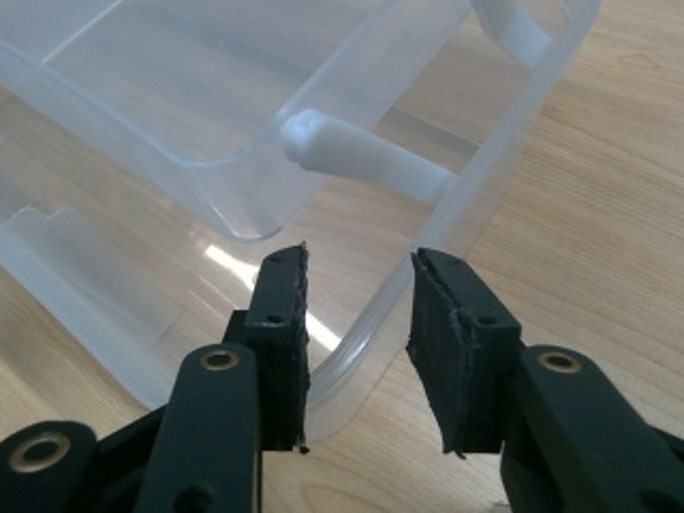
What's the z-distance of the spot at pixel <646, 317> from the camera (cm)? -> 19.7 cm
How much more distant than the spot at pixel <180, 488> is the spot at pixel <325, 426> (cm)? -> 13.4 cm
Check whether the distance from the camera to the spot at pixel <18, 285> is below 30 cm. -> Yes
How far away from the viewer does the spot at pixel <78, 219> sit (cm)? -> 24.8 cm
